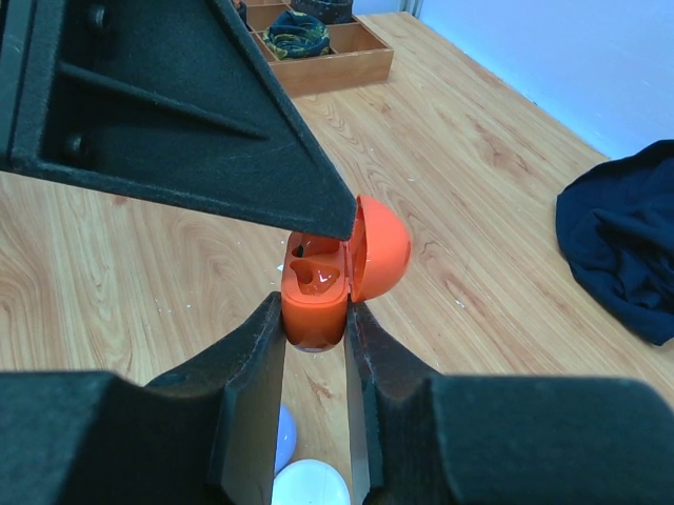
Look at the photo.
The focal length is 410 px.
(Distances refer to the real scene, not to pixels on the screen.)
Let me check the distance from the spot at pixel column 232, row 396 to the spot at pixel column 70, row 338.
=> 29.4 cm
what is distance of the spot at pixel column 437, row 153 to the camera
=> 50.8 cm
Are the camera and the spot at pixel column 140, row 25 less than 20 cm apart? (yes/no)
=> Yes
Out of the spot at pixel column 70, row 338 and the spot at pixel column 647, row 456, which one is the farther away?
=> The spot at pixel column 70, row 338
